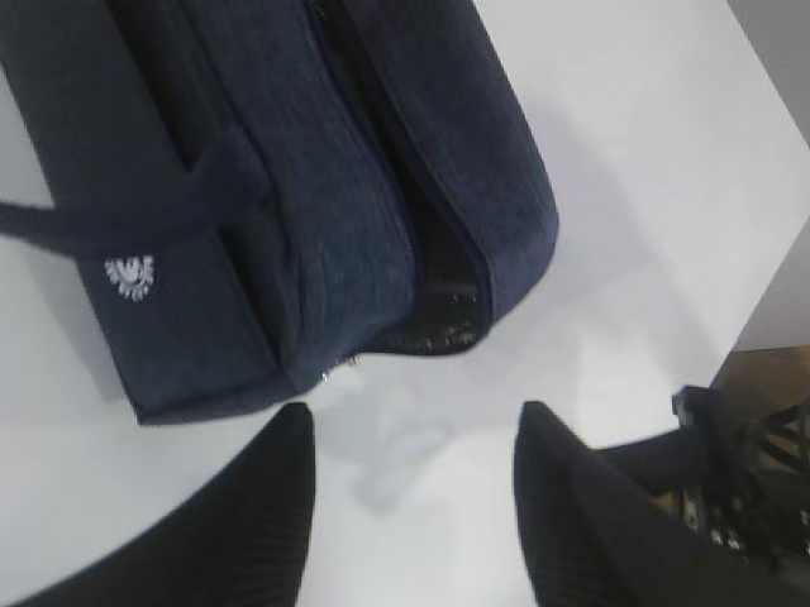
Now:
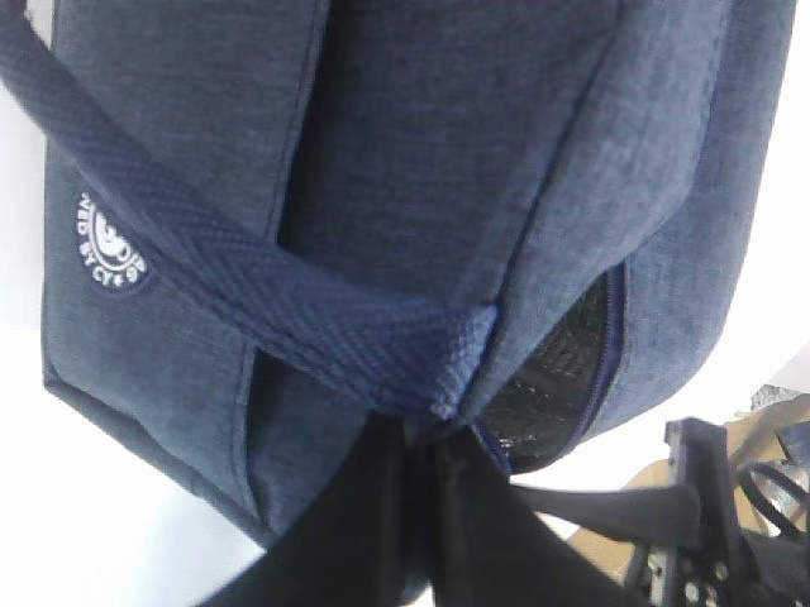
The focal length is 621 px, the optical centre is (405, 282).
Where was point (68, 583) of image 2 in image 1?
out of view
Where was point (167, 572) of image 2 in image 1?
out of view
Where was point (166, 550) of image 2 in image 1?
out of view
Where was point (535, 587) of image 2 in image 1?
on the gripper
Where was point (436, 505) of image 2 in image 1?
on the gripper
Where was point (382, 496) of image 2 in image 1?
on the gripper
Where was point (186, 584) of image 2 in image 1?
out of view
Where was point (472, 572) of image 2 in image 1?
on the gripper
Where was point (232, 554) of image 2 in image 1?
out of view
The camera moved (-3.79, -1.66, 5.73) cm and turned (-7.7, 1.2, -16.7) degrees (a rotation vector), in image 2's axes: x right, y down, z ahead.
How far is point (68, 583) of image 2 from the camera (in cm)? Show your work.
Same point in image 1: out of view, so can't triangulate
Estimated depth ≈ 25.5 cm
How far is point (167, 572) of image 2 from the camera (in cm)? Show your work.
Same point in image 1: out of view, so can't triangulate
Estimated depth ≈ 27.6 cm
